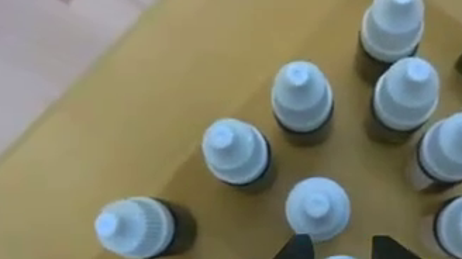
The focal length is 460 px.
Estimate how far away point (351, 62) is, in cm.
16.6
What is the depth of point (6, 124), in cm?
17.1
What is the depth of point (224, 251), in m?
0.16
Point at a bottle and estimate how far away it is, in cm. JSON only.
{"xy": [147, 230], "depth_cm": 12.1}
